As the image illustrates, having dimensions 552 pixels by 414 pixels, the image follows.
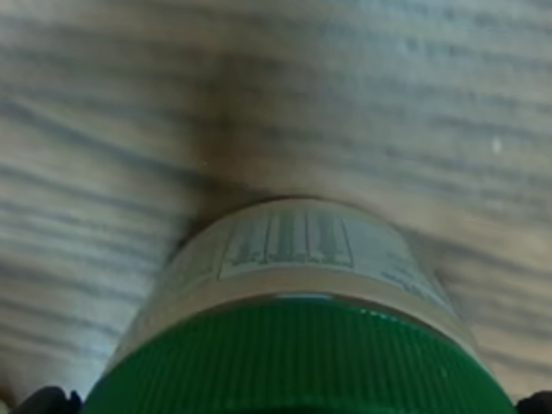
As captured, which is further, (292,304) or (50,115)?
(50,115)

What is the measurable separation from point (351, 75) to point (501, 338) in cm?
7.2

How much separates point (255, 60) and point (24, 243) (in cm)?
6.5

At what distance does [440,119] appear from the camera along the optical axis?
0.453 ft

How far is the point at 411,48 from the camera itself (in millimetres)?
135

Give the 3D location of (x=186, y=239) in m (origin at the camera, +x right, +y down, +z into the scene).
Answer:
(-0.020, 0.007, 0.144)

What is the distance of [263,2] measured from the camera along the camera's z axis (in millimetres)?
132

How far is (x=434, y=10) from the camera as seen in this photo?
13.3cm

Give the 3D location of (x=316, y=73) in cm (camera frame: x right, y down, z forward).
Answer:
(0.9, -2.8, 13.6)

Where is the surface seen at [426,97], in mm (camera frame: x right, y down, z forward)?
(33, -24, 137)

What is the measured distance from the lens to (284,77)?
0.136 m

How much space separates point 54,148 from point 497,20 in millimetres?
99

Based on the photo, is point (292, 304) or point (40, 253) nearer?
point (292, 304)

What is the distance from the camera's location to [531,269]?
0.147 metres

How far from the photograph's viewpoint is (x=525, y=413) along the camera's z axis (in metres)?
0.089

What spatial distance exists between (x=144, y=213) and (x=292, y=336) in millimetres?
73

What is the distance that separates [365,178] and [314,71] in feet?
0.085

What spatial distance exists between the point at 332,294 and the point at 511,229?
7.3 cm

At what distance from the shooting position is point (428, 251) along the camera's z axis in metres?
0.146

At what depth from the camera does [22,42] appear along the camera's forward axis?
134 mm

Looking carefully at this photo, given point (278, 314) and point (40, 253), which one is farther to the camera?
point (40, 253)
